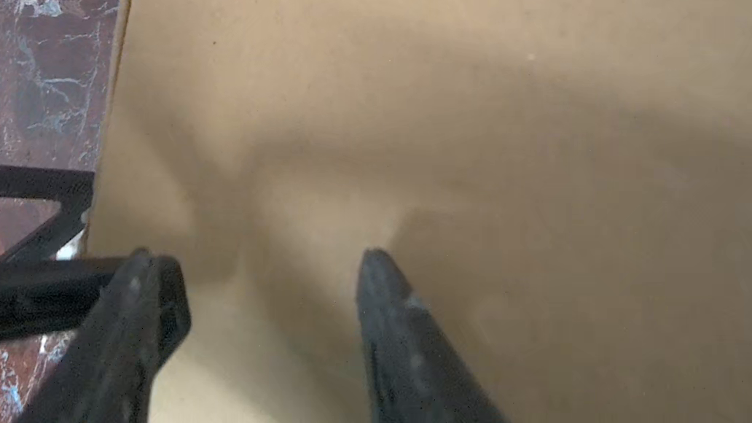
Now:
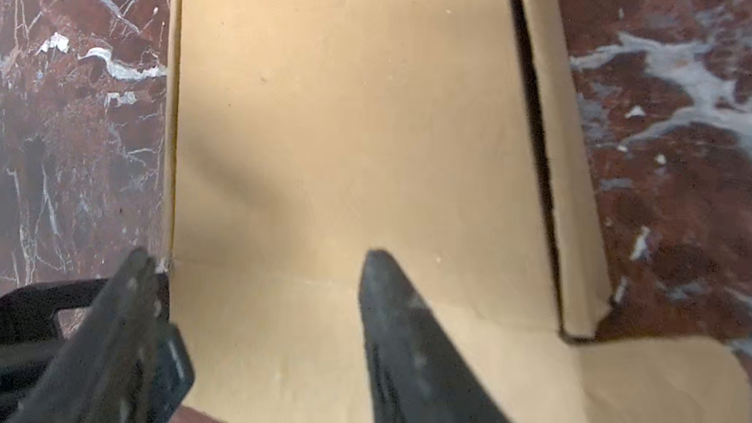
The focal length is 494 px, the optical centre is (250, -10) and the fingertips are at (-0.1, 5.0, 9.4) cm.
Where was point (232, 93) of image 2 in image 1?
[223, 26]
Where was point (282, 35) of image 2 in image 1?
out of view
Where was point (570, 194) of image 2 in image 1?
out of view
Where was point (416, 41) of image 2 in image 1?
[594, 3]
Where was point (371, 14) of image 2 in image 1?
out of view
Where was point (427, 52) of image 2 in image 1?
[615, 27]
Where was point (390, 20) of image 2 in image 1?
out of view
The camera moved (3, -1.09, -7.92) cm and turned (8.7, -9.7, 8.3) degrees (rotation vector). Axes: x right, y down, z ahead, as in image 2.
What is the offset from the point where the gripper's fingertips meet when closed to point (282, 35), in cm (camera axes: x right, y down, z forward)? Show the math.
In image 1: out of view, so can't triangulate
Depth by eye ≈ 19.3 cm
Right of the camera = (x − centre x) × depth / focal length = (282 − 250) × 19.3 / 494 = 1.3 cm
Down from the camera = (y − centre y) × depth / focal length = (35 − (-10)) × 19.3 / 494 = 1.8 cm
From the fingertips = (right, down, depth) − fingertips = (1.3, 1.8, 19.3) − (-0.1, 5.0, 9.4) = (1.4, -3.2, 9.9) cm
Would closing now pinch that exact spot? no
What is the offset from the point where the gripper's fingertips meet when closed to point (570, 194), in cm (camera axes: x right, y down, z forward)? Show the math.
In image 1: out of view, so can't triangulate
Depth by eye ≈ 12.5 cm
Right of the camera ≈ 8.1 cm
Down from the camera ≈ 4.8 cm
From the fingertips = (right, down, depth) − fingertips = (8.1, 4.8, 12.5) − (-0.1, 5.0, 9.4) = (8.2, -0.2, 3.1) cm
Would closing now pinch that exact spot? no
